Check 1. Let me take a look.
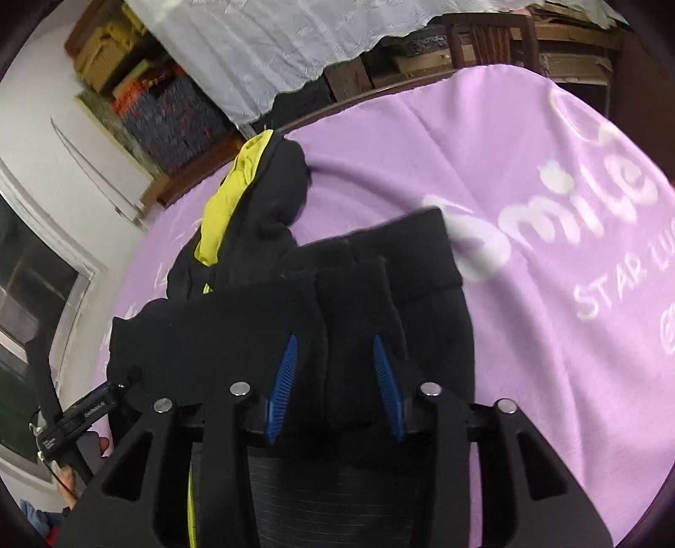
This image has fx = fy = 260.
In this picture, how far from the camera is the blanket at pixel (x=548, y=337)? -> The depth is 9.3 centimeters.
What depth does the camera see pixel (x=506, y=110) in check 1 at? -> Roughly 19.7 centimeters.
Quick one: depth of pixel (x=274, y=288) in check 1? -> Roughly 16.3 centimeters.
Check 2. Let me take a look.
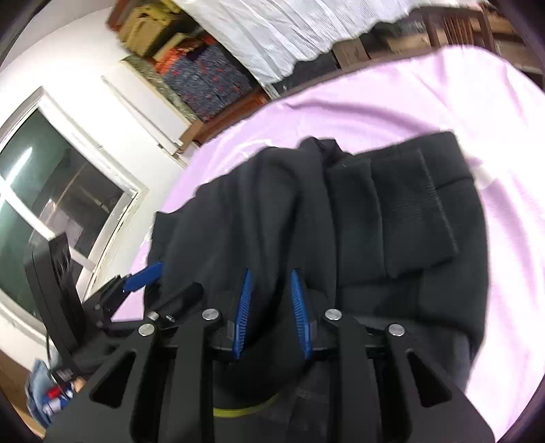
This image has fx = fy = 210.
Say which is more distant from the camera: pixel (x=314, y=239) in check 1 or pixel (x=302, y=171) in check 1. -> It would be pixel (x=302, y=171) in check 1.
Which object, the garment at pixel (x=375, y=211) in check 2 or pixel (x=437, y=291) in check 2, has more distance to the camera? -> The garment at pixel (x=375, y=211) in check 2, I'd say.
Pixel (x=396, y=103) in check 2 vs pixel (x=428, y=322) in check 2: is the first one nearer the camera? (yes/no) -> No.
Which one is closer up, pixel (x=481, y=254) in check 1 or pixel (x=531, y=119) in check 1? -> Pixel (x=481, y=254) in check 1, by the look of it.
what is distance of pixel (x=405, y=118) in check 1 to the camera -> 26.2 centimeters or so.
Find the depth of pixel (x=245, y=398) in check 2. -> About 9.8 centimeters.
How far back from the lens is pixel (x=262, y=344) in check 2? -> Roughly 11.0 centimeters from the viewpoint.
